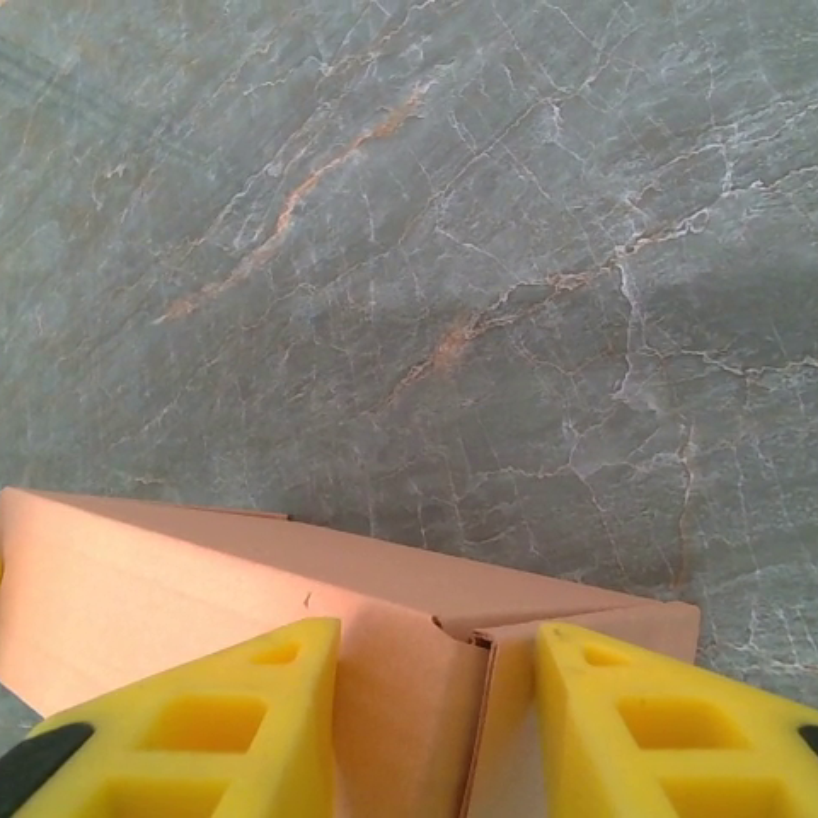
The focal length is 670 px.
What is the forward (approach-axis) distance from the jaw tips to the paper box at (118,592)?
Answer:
Roughly 1.3 inches
